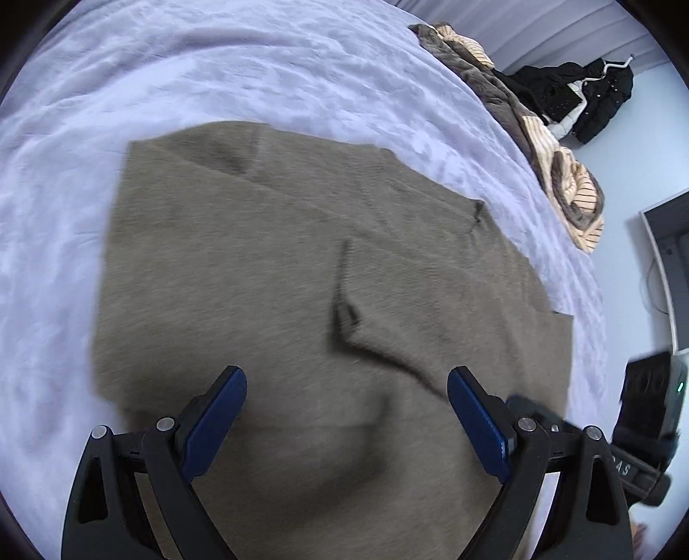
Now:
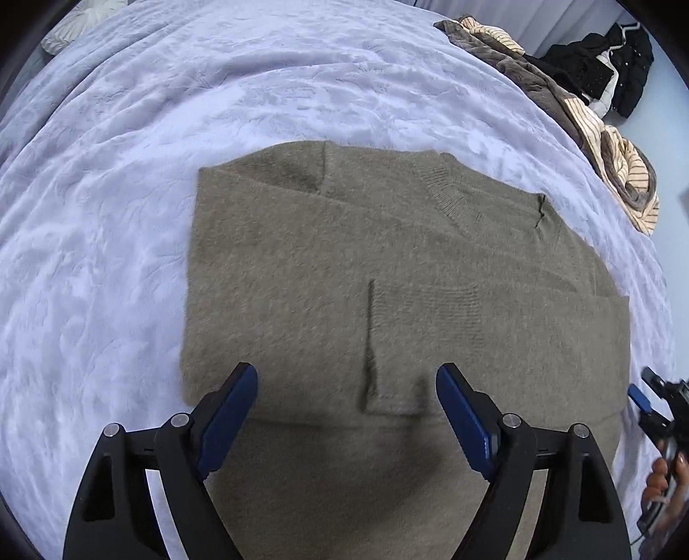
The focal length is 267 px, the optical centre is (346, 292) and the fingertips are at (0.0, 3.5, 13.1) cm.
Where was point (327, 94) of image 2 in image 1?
[277, 77]
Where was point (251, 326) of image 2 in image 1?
[159, 313]
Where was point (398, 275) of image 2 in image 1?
[316, 269]
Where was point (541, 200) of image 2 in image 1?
[479, 207]
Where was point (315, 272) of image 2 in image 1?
[229, 259]
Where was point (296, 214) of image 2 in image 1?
[217, 197]
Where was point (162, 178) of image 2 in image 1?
[94, 148]
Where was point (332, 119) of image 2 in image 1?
[275, 102]
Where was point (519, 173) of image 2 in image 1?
[460, 178]
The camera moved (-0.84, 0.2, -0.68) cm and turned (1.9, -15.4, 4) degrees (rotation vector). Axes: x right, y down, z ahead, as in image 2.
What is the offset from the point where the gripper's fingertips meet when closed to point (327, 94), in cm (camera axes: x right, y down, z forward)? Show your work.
Same point in image 1: (277, 77)
Lens distortion: too large to triangulate
Depth: about 20.8 cm
Right of the camera: about -1.9 cm
Down from the camera: about -19.3 cm
Offset = (right, down, depth) - fingertips = (-1.9, -19.3, 20.8) - (0.0, 3.5, 13.1) = (-1.9, -22.8, 7.7) cm
If I closed now, would that point be between the fingertips? no
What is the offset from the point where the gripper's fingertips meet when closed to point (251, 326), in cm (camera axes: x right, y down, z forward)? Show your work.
Same point in image 1: (159, 313)
Lens distortion: too large to triangulate
Depth: about 13.6 cm
Right of the camera: about -5.1 cm
Down from the camera: about 1.8 cm
Offset = (right, down, depth) - fingertips = (-5.1, 1.8, 13.6) - (0.0, 3.5, 13.1) = (-5.1, -1.7, 0.5) cm
If I closed now, would that point be between the fingertips? no
